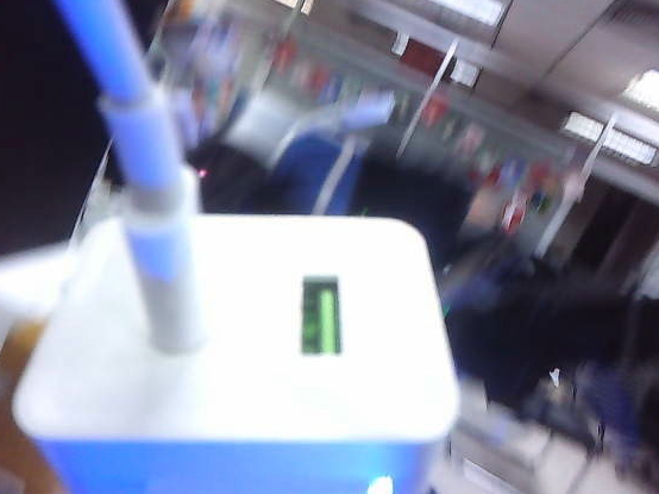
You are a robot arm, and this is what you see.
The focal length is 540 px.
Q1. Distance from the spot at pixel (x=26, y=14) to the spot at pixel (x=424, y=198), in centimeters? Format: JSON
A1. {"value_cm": 22.9}

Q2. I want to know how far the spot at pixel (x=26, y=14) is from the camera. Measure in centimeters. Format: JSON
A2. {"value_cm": 28.1}

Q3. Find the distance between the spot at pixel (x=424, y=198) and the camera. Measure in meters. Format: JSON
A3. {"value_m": 0.270}

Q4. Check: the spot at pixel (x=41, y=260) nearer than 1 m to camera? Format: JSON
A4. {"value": true}

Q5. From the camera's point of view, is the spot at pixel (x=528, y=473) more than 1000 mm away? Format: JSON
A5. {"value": true}

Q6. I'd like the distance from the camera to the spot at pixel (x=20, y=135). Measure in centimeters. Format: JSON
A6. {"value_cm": 32.5}

